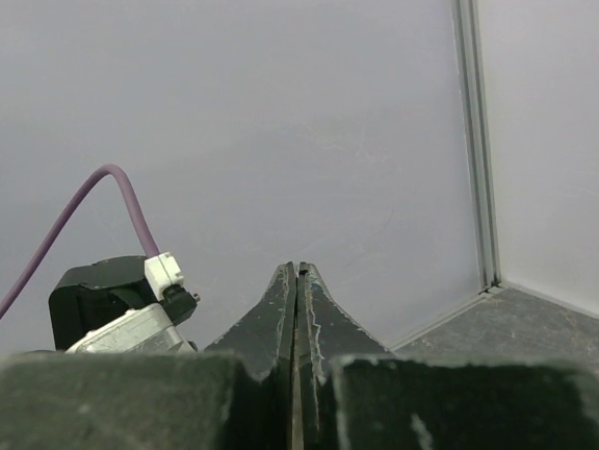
**Range to point (x=398, y=309)?**
~862 millimeters

**Is point (x=190, y=215) out past 400 millimeters from the camera?**
yes

**What's farther from the viewpoint: point (x=260, y=346) or point (x=214, y=238)?**
point (x=214, y=238)

**Depth ordering question: point (x=528, y=82) in front of point (x=112, y=189) relative to the camera?**
no

**What depth does the camera see point (x=2, y=53) at?**
~513 millimeters

**How far would I have to move to get from point (x=190, y=215) to point (x=528, y=82) in a straight line?**
~582 millimeters

